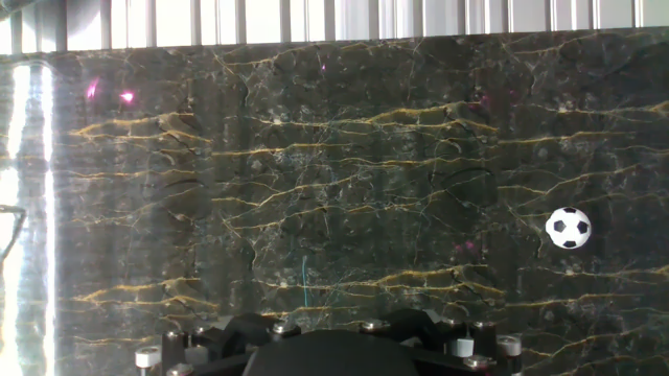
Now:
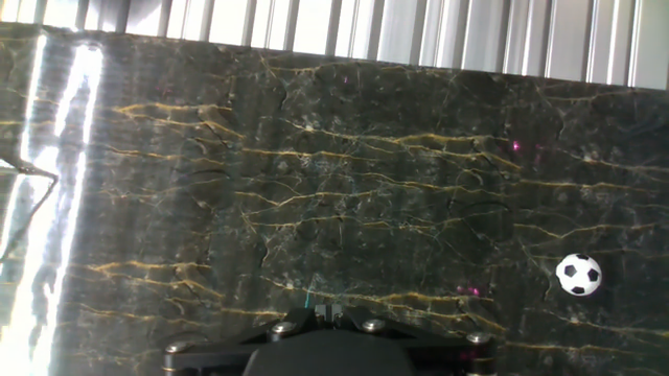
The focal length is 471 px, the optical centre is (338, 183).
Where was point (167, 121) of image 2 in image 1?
[128, 137]
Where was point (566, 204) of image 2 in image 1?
[546, 159]
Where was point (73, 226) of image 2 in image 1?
[52, 259]
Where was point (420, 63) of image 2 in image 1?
[381, 36]
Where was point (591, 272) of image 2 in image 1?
[580, 224]
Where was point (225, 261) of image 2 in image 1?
[214, 271]
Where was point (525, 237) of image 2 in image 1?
[510, 198]
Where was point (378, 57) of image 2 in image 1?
[337, 37]
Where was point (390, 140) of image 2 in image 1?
[362, 121]
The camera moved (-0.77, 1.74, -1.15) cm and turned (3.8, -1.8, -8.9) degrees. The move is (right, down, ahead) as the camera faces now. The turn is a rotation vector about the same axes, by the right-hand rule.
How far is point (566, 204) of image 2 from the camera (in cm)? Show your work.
Same point in image 1: (546, 159)
Lens distortion: small
Without the rotation = (546, 159) rotated by (-3.8, 1.8, 8.9) degrees = (563, 224)
Disparity in y = 224 - 204 = 20 px
Pixels from centre = 224 - 183 = 41 px
Depth = (focal length * move down - pixels from centre * move ahead) / disparity = (471 * 1.74 - 41 * (-1.15)) / 20 = (819.54 - (-47.15)) / 20 = 866.69 / 20 = 43.3 cm
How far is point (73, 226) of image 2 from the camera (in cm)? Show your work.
Same point in image 1: (52, 259)
Lens distortion: small
Without the rotation = (52, 259) rotated by (-3.8, 1.8, 8.9) degrees = (59, 246)
Disparity in y = 246 - 226 = 20 px
Pixels from centre = 246 - 183 = 63 px
Depth = (focal length * move down - pixels from centre * move ahead) / disparity = (471 * 1.74 - 63 * (-1.15)) / 20 = (819.54 - (-72.45)) / 20 = 891.99 / 20 = 44.6 cm
